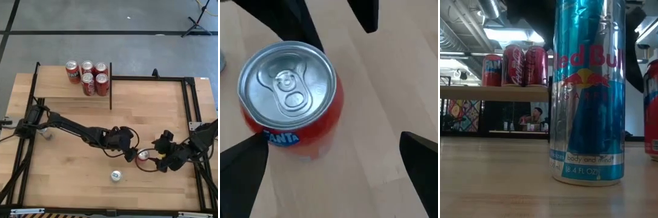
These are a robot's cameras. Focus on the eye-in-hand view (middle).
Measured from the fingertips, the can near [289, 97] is 0.036 m away.
